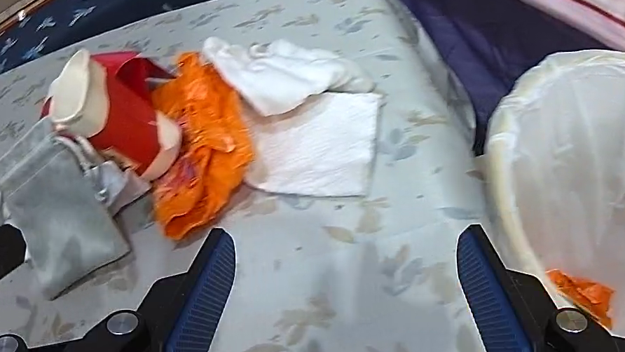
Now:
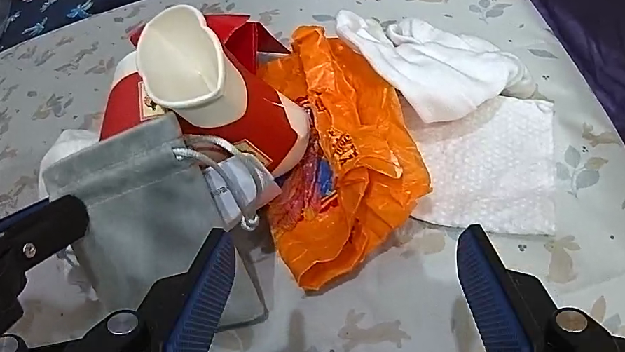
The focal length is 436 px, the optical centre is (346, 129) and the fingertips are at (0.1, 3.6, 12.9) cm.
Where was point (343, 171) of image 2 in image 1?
[193, 151]
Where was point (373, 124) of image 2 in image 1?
[222, 118]
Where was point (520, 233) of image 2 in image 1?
[334, 195]
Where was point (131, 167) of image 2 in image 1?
[34, 155]
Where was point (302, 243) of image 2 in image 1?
[173, 209]
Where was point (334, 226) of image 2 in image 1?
[195, 196]
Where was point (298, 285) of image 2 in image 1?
[166, 236]
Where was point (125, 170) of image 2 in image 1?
[31, 157]
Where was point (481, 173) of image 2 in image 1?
[310, 153]
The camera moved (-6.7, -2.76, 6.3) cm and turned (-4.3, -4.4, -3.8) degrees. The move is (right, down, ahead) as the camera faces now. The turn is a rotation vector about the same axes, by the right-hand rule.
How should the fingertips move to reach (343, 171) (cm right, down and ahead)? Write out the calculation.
Match in image 1: (193, 151)
Lens distortion: too large to triangulate
Depth: about 17.8 cm
Right of the camera = (x - centre x) * depth / focal length = (343 - 346) * 17.8 / 436 = -0.1 cm
Down from the camera = (y - centre y) * depth / focal length = (171 - 129) * 17.8 / 436 = 1.7 cm
From the fingertips = (right, down, depth) - fingertips = (-0.1, 1.7, 17.8) - (0.1, 3.6, 12.9) = (-0.2, -1.9, 4.9) cm
Between the fingers? no
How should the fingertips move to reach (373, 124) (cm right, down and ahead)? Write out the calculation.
Match in image 1: (222, 118)
Lens distortion: small
Without the rotation = (222, 118) rotated by (4.3, 4.4, 3.8) degrees = (259, 79)
Parallax in x = 259 - 373 = -114 px
Pixels from centre = 259 - 346 = -87 px
Depth = (focal length * move right - pixels from centre * move ahead) / parallax = (436 * (-6.7) - (-87) * 6.3) / (-114) = (-2921.2 - (-548.1)) / (-114) = -2373.1 / (-114) = 20.8 cm
Right of the camera = (x - centre x) * depth / focal length = (373 - 346) * 20.8 / 436 = 1.3 cm
Down from the camera = (y - centre y) * depth / focal length = (124 - 129) * 20.8 / 436 = -0.2 cm
From the fingertips = (right, down, depth) - fingertips = (1.3, -0.2, 20.8) - (0.1, 3.6, 12.9) = (1.2, -3.8, 7.9) cm
Between the fingers? no
